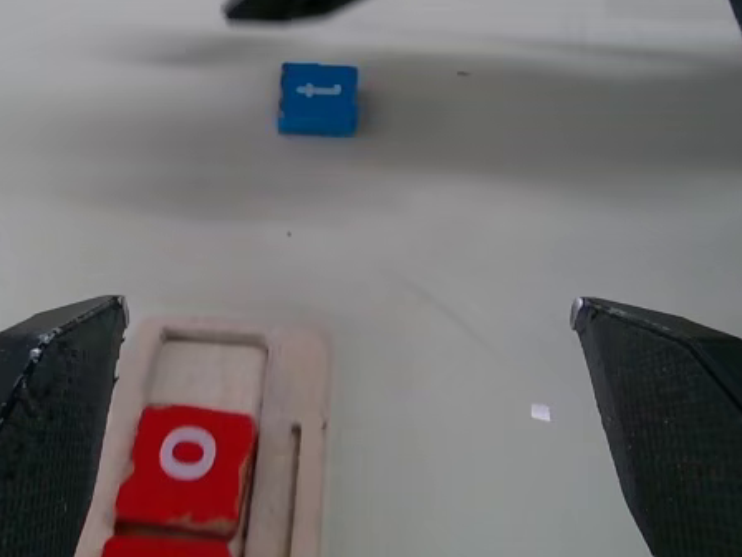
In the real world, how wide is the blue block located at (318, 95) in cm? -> around 2.7cm
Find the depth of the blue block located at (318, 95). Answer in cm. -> around 24.7cm
